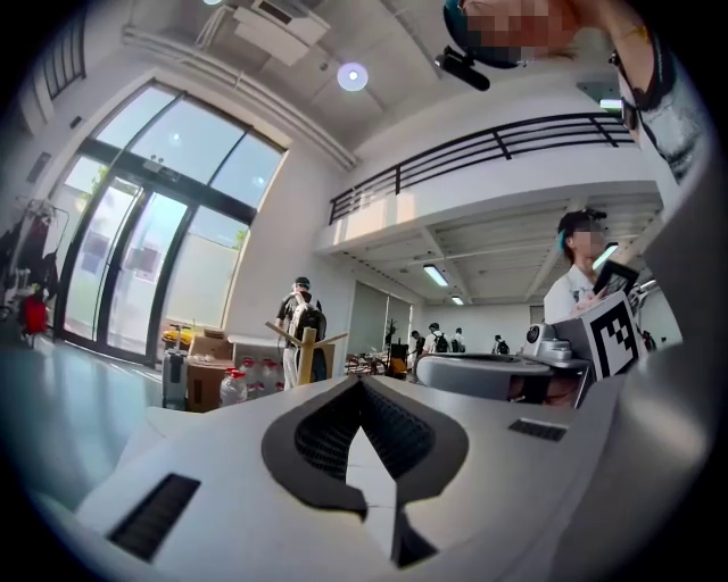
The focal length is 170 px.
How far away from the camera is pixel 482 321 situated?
467.2 centimetres

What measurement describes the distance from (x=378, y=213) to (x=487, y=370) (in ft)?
7.96

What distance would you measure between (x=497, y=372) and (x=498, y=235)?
3.07m

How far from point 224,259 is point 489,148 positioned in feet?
12.72

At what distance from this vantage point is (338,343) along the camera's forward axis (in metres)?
3.49

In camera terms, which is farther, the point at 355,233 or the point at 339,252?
the point at 339,252

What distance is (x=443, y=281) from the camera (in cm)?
345.5

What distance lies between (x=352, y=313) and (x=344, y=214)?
7.210 ft

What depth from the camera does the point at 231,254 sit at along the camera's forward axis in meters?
2.30

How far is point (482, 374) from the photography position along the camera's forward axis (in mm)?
94

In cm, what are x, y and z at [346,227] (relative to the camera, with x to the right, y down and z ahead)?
(-21.2, -94.2, 264.4)

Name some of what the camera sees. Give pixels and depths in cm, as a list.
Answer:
- tree (304,351): 26.2 cm

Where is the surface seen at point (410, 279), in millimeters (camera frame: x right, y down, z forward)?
(1412, -221, 4693)

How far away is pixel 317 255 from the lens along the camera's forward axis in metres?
3.25

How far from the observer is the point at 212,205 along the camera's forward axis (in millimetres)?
2009

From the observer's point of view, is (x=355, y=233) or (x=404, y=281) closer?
(x=355, y=233)

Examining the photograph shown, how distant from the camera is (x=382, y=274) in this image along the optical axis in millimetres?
4777

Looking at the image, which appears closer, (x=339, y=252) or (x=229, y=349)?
(x=229, y=349)
